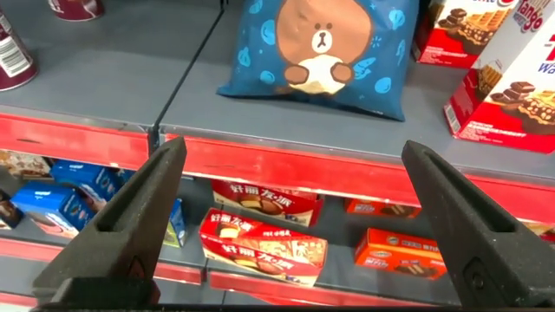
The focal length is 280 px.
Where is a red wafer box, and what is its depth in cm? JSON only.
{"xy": [274, 251], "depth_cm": 52.8}
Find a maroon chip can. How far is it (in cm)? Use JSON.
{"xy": [20, 69], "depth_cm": 30.4}
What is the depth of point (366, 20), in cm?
24.0
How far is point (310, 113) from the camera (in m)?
0.31
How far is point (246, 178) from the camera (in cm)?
29.0
